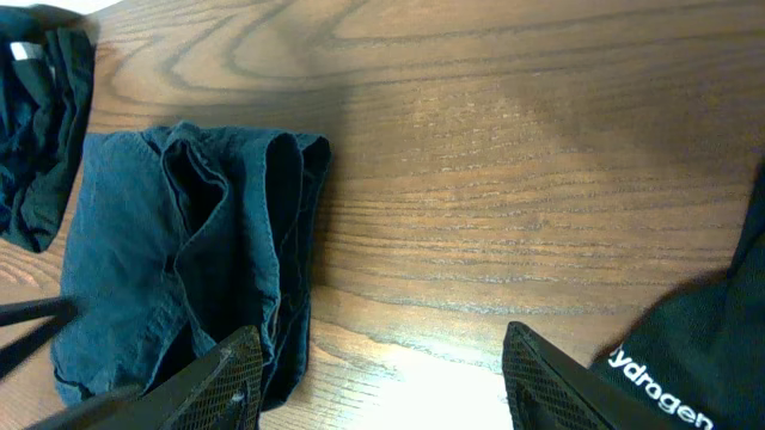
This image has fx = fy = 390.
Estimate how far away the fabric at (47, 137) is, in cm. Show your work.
Actual size: about 25.6 cm
Endpoints: (47, 32), (47, 247)
Size in pixels = 247 - 32 = 215 px
Distance from the camera = focal length * actual size / size in pixels = 390 * 25.6 / 215 = 46.4 cm
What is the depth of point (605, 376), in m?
0.18
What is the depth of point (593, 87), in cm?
21.2
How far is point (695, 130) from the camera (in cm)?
18.8
